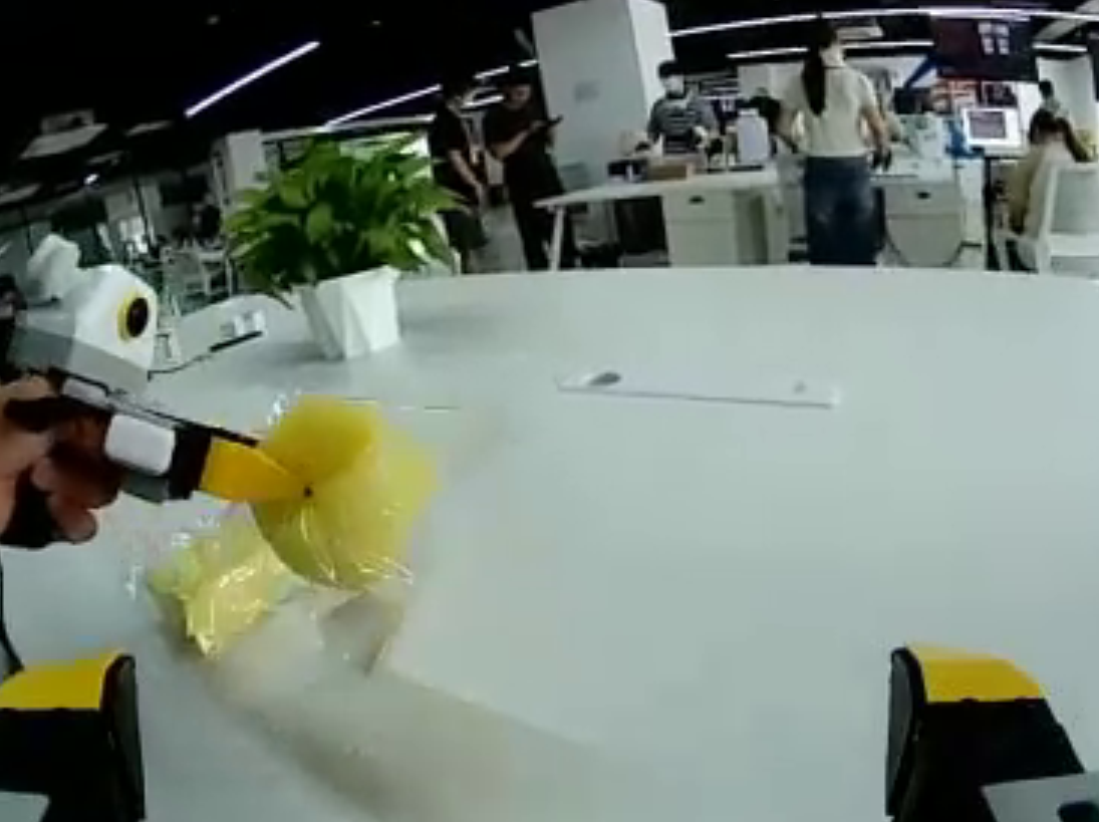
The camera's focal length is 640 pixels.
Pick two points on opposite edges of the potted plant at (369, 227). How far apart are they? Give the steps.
True size ≈ 30.0 cm
Opposite edges: (281, 298), (432, 178)
Size in the image = sqrt((432 - 281)^2 + (298 - 178)^2) = 193 px
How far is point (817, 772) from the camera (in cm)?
20.8
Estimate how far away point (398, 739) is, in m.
0.27
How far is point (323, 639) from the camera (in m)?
0.35
